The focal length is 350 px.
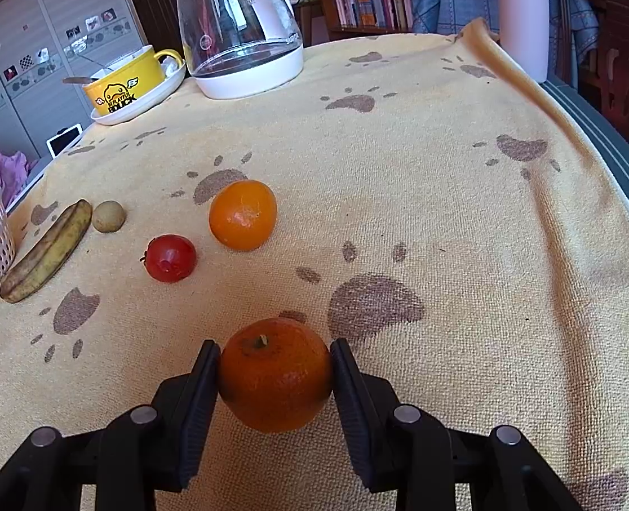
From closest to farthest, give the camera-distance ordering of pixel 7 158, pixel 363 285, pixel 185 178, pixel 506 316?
pixel 506 316 < pixel 363 285 < pixel 185 178 < pixel 7 158

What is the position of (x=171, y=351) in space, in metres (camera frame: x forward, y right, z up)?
(0.158, -0.070, -0.048)

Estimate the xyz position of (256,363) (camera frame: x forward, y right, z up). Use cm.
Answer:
(9.8, -1.7, -3.2)

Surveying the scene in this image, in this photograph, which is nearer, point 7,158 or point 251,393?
point 251,393

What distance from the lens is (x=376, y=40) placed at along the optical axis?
430 mm

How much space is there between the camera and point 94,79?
1.311 feet

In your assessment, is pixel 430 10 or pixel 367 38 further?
pixel 430 10

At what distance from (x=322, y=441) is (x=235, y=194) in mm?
131

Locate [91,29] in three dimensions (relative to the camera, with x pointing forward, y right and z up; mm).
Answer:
(2358, -2125, 2289)

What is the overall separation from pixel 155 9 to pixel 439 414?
5709mm

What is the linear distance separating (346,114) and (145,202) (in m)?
0.188

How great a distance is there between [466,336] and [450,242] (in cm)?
5.6

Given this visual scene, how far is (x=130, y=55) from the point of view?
0.444 metres

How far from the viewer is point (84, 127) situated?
2856 millimetres

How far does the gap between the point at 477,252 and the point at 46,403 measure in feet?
0.829

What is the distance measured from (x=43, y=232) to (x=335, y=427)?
33.5cm

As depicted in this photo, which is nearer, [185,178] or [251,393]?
[251,393]

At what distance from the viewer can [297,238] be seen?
0.650 feet

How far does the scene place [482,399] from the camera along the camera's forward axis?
0.386 ft

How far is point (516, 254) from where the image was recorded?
16.1 centimetres

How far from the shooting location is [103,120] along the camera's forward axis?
435 mm

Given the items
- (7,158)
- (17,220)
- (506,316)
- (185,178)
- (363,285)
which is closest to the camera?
(506,316)

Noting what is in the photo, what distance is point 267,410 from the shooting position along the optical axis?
3.74 inches
